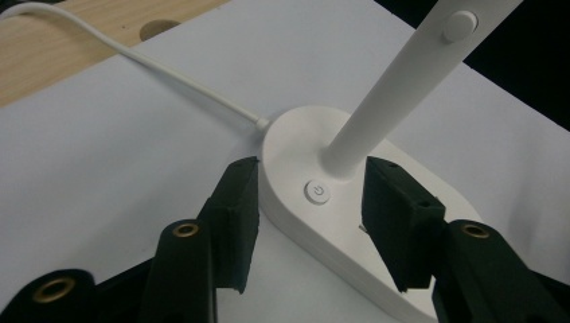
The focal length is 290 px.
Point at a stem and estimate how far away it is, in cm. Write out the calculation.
Pixel: (395, 94)
Edges: (395, 56), (429, 91)
Span in pixels = √((429 - 395)² + (91 - 56)²) = 49 px
Real span ≈ 2.1 cm
Depth = focal length × real span / span in pixels = 290 × 2.1 / 49 = 12.4 cm
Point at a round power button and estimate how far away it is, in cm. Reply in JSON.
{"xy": [317, 193], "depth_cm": 17.8}
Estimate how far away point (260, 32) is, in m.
0.29
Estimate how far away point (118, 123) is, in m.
0.20
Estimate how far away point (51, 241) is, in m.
0.15
